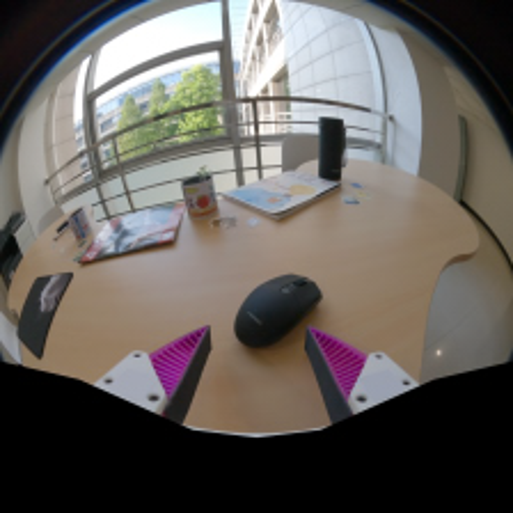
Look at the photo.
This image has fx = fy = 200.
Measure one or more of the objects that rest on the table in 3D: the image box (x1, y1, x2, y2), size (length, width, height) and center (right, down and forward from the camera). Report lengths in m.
- black computer mouse: [234, 275, 323, 348]; [0.101, 0.051, 0.036]; [0.023, 0.059, 0.211] m

